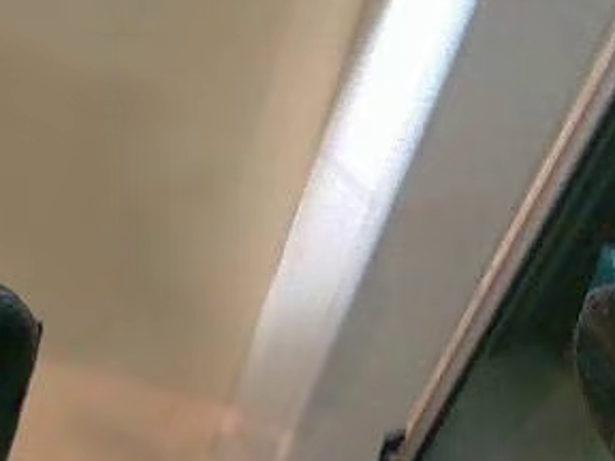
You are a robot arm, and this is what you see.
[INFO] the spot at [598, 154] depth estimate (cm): 68.4
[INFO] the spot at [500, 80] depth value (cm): 55.7
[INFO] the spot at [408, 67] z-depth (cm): 52.4
